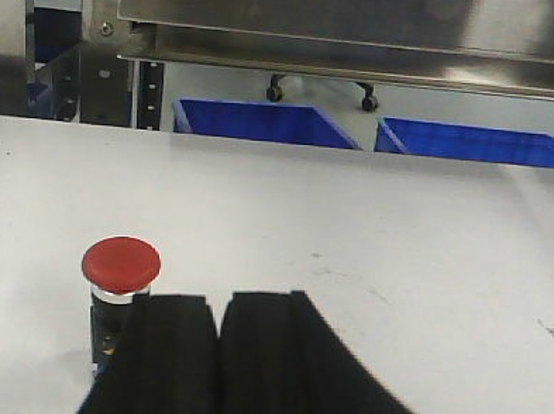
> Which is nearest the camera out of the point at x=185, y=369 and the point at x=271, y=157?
point at x=185, y=369
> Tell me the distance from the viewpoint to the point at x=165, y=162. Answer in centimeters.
56.4
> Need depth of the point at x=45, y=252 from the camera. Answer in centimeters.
43.9
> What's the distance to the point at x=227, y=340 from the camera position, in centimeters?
9.8
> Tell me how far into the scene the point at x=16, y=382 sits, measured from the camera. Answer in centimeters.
34.8
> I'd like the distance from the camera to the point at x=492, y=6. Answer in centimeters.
55.5
